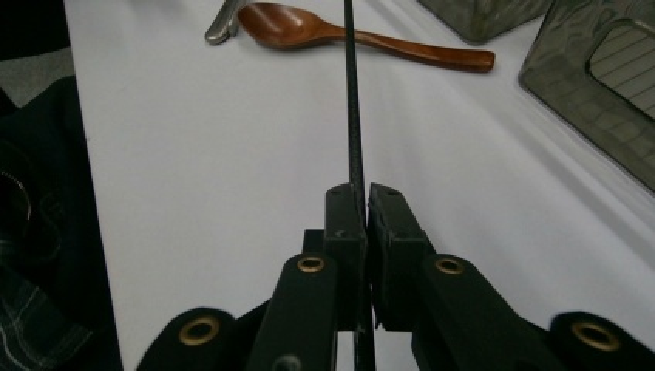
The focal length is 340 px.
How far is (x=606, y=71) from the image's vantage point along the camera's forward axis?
0.513 ft

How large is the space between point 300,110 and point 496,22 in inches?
5.47

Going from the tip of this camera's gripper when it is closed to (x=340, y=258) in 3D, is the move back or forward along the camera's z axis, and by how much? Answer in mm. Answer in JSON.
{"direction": "back", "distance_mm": 36}

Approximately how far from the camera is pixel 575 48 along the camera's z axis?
6.46 inches

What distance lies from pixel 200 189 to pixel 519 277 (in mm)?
173

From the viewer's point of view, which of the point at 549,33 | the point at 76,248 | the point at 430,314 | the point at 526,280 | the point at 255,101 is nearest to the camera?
the point at 430,314

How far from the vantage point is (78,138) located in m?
0.317

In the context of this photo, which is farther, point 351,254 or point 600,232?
point 600,232

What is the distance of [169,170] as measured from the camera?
20.6 cm

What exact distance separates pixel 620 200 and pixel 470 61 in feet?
0.367

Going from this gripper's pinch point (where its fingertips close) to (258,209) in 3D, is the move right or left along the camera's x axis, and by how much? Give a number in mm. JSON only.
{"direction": "left", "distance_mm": 46}

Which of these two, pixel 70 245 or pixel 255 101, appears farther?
pixel 70 245

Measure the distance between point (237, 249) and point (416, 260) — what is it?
122mm

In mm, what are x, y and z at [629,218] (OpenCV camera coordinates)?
(144, 15, 158)

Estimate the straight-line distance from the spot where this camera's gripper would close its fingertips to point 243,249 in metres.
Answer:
0.085

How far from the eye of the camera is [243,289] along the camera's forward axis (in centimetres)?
16.5

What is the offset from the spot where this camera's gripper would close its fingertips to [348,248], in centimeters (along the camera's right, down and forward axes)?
(-0.4, 0.6, -3.6)

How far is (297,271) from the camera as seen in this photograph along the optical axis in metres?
0.069

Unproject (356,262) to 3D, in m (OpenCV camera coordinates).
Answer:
(0.007, 0.017, 0.076)

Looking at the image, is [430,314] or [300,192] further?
[300,192]

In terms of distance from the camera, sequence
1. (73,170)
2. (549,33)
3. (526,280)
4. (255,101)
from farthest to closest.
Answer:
(73,170) > (255,101) > (549,33) > (526,280)

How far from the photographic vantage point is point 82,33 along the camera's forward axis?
0.952 feet

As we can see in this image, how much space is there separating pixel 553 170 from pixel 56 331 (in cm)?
31.8

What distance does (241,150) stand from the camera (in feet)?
0.677

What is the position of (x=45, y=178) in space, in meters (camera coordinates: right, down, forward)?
(-0.246, -0.007, 0.292)

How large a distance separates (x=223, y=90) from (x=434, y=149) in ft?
0.486

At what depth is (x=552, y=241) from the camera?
0.515 feet
